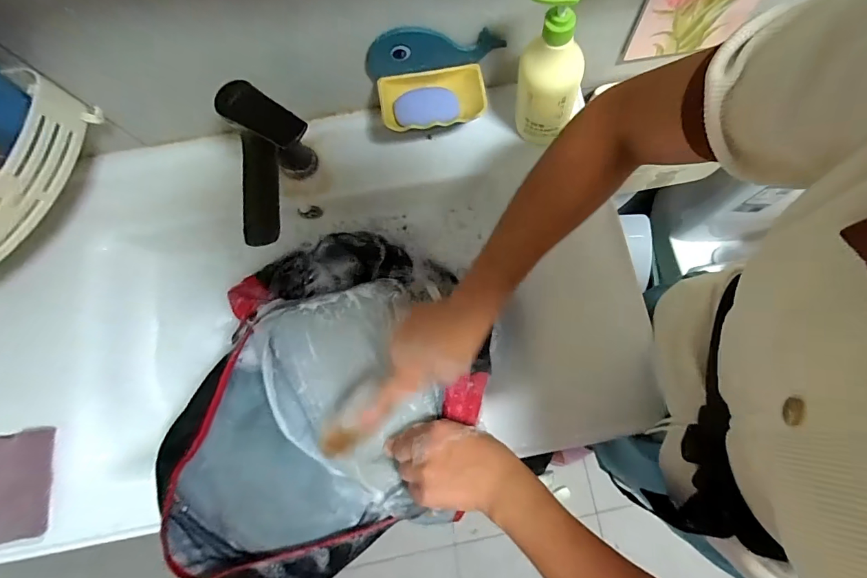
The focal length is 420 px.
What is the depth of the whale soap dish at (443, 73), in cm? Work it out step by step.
Edges: (368, 48), (505, 47)
Physical span ≈ 16.1 cm
Apparent span = √((505 - 368)² + (48 - 47)²) = 137 px
Distance from the camera = focal length · physical span / apparent span = 420 · 16.1 / 137 = 49.4 cm
